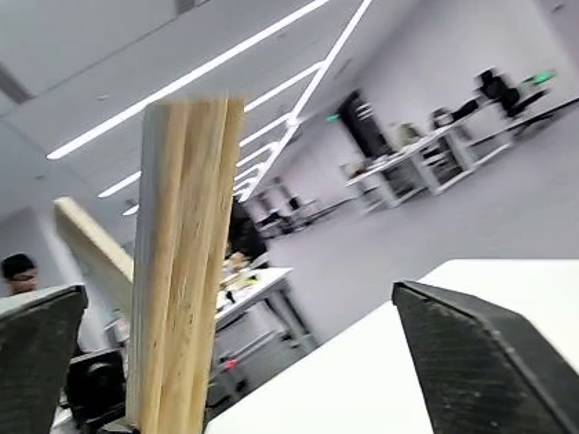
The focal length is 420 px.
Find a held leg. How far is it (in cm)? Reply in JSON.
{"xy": [179, 338], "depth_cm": 19.8}
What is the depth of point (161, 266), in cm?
17.9
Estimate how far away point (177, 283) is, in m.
0.18
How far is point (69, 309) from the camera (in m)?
0.09
